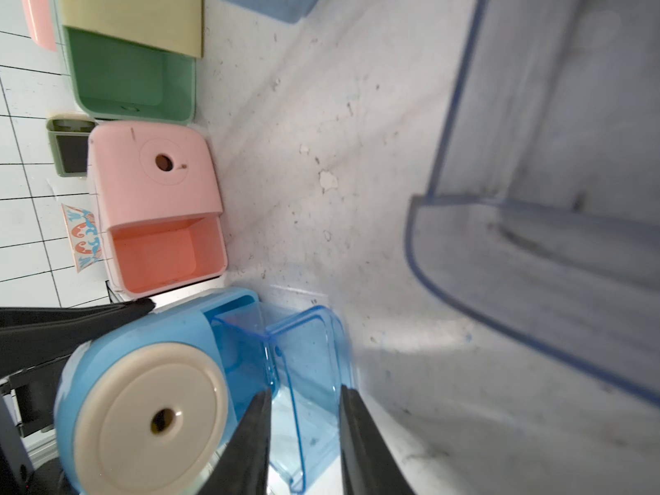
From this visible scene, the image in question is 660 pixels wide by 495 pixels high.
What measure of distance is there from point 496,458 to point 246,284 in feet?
0.401

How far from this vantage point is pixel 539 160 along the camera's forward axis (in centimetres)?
6.0

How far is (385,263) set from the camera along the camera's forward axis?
0.291 feet

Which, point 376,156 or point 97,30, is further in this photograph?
point 97,30

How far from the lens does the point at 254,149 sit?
12.4 centimetres

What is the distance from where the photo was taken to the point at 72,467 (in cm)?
8.3

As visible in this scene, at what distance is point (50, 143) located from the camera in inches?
11.14

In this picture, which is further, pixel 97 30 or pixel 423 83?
pixel 97 30

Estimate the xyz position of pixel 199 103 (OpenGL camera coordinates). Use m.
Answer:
(-0.075, 0.076, -0.151)

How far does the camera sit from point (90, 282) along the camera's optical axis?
57.1 centimetres

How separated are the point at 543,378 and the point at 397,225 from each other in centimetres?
4.7

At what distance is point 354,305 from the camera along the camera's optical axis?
101 millimetres

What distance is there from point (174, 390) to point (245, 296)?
0.048 metres

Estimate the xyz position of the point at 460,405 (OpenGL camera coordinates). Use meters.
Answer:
(0.036, -0.041, -0.081)

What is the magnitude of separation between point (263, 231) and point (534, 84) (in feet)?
0.344

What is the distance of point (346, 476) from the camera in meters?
0.084

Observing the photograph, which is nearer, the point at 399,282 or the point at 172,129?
the point at 399,282

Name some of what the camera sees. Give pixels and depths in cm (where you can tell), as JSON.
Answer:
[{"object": "pencil sharpener", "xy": [142, 407], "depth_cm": 9.3}, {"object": "tray", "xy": [305, 364]}]
